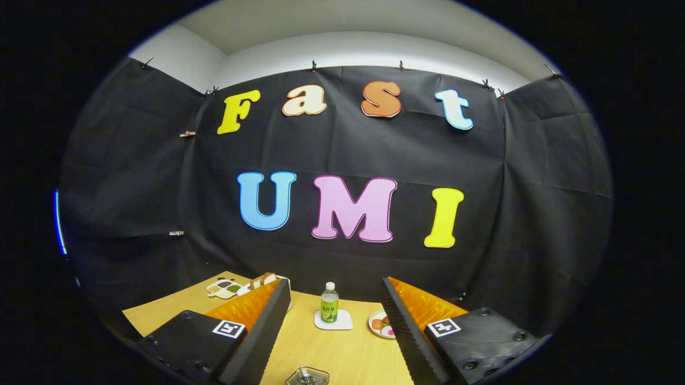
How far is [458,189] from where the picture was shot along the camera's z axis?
0.742m

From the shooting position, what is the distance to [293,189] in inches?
34.52

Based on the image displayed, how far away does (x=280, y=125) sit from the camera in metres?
0.895

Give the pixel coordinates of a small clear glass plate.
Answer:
[298, 379]

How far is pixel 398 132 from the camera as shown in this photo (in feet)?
2.599

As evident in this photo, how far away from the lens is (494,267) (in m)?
0.615

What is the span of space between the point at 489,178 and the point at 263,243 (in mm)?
1185

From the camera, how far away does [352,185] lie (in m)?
0.830

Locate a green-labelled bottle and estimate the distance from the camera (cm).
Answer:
[328,303], 54.5 cm

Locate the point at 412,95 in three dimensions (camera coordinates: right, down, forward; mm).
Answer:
(335, -544, 768)

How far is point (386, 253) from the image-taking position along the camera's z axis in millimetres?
800

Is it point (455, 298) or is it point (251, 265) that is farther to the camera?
point (251, 265)

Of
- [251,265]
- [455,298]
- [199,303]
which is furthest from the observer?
[251,265]

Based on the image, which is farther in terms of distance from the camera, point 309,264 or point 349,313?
point 309,264

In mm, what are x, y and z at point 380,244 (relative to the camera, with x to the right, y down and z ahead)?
(168, 263, 806)

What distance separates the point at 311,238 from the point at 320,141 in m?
0.519

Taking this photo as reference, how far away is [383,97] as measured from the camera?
2.628ft

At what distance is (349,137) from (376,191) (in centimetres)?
30.2

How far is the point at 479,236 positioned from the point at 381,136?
71.2 cm

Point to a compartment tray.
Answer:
[222, 289]
